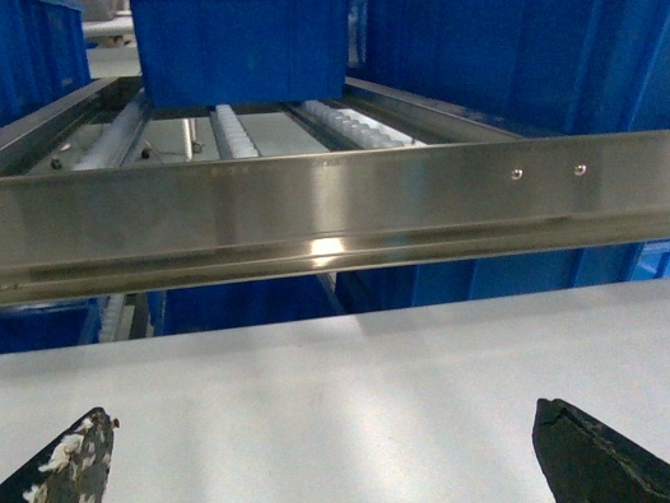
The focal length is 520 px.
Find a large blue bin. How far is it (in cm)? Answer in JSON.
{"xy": [213, 46], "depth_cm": 78.0}
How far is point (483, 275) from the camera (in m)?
0.835
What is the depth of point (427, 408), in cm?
42.2
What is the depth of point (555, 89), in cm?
46.5
